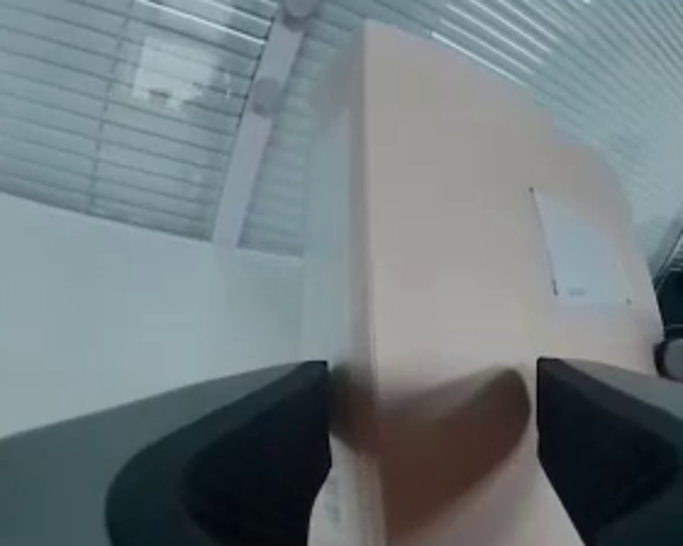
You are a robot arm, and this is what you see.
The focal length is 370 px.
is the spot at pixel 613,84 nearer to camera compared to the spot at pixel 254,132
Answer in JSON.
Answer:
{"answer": false}
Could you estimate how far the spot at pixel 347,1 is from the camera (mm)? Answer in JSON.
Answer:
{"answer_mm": 340}
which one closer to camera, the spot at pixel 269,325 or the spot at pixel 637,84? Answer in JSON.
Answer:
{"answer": "spot at pixel 269,325"}
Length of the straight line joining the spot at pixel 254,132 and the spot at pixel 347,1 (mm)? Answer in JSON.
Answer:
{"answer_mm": 181}
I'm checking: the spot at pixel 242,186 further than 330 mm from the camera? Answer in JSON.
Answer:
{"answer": true}
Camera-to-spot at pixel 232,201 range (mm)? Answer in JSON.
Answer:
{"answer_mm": 431}
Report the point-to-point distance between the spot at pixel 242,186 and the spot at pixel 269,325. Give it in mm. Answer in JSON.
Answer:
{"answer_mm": 161}
